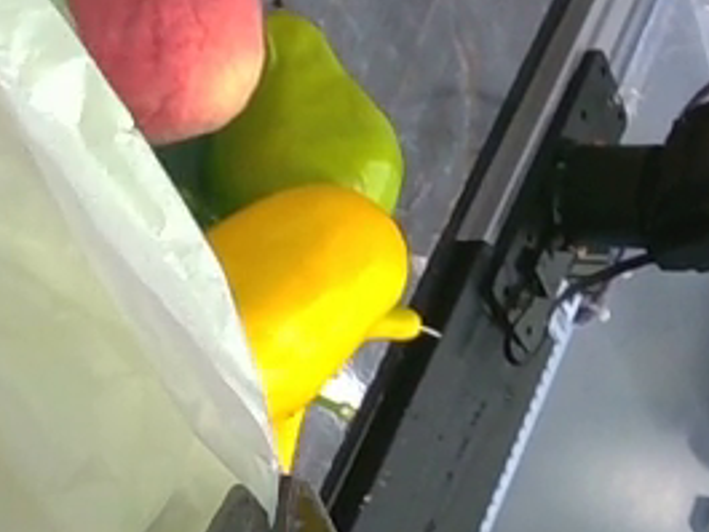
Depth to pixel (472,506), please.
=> Approximately 619 mm.
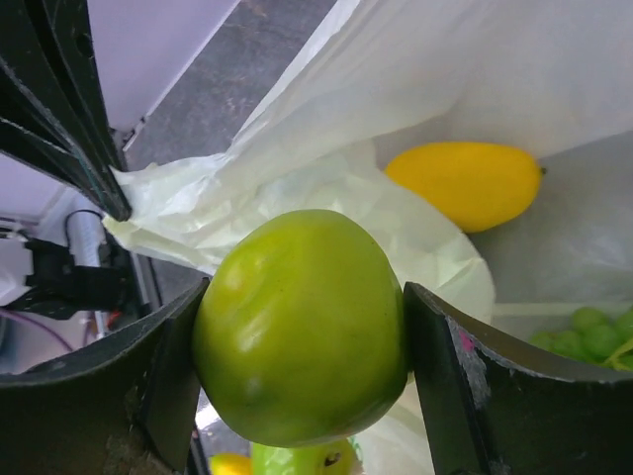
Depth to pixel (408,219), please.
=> Approximately 222 mm.
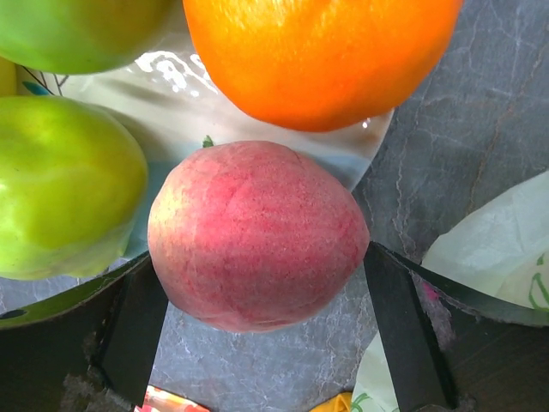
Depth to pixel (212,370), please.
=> Approximately 251 mm.
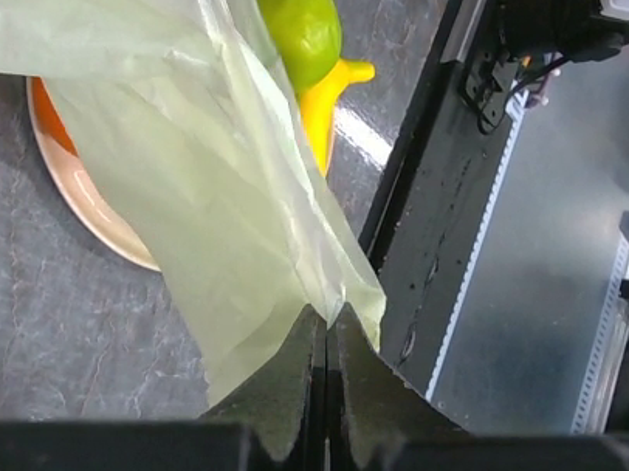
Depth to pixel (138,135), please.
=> Approximately 167 mm.
